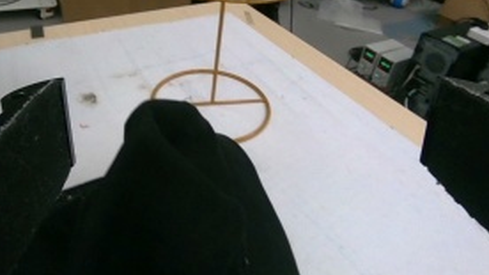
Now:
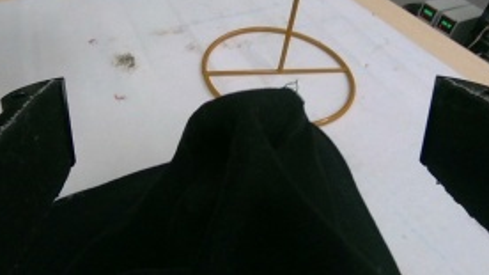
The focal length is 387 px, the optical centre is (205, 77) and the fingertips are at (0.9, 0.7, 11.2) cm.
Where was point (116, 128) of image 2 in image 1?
[80, 149]
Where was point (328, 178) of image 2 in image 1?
[231, 170]
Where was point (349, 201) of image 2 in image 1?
[251, 188]
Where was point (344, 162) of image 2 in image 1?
[251, 164]
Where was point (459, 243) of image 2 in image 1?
[342, 222]
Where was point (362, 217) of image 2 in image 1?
[260, 200]
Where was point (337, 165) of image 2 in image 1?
[243, 164]
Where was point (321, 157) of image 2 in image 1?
[226, 156]
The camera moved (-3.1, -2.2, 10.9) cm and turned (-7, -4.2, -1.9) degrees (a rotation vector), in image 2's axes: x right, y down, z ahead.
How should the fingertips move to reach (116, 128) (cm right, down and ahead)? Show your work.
Match in image 1: (80, 149)
Lens distortion: small
With the camera's turn undone = (80, 149) rotated by (7, 4.2, 1.9) degrees = (111, 96)
Parallax in y = 96 − 128 = -32 px
Pixels from centre = 96 − 77 = 19 px
Depth = (focal length × move down − pixels from centre × move ahead) ÷ parallax = (387 × (-2.2) − 19 × 10.9) ÷ (-32) = (-851.4 − 207.1) ÷ (-32) = -1058.5 ÷ (-32) = 33.1 cm
Right of the camera = (x − centre x) × depth ÷ focal length = (116 − 205) × 33.1 ÷ 387 = -7.6 cm
Down from the camera = (y − centre y) × depth ÷ focal length = (128 − 77) × 33.1 ÷ 387 = 4.4 cm
Offset = (right, down, depth) − fingertips = (-7.6, 4.4, 33.1) − (0.9, 0.7, 11.2) = (-8.5, 3.7, 21.9) cm
Is that point where the fingertips would close? no
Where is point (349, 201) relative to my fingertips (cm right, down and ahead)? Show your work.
Match in image 1: (251, 188)
Lens distortion: small
With the camera's turn undone = (251, 188) rotated by (7, 4.2, 1.9) degrees = (276, 141)
Parallax in x = 276 − 349 = -73 px
Pixels from centre = 276 − 205 = 71 px
Depth = (focal length × move right − pixels from centre × move ahead) ÷ parallax = (387 × (-3.1) − 71 × 10.9) ÷ (-73) = (-1199.7 − 773.9) ÷ (-73) = -1973.6 ÷ (-73) = 27.0 cm
Right of the camera = (x − centre x) × depth ÷ focal length = (349 − 205) × 27.0 ÷ 387 = 10.0 cm
Down from the camera = (y − centre y) × depth ÷ focal length = (201 − 77) × 27.0 ÷ 387 = 8.7 cm
Offset = (right, down, depth) − fingertips = (10.0, 8.7, 27.0) − (0.9, 0.7, 11.2) = (9.1, 8.0, 15.8) cm
Is that point where the fingertips would close? no
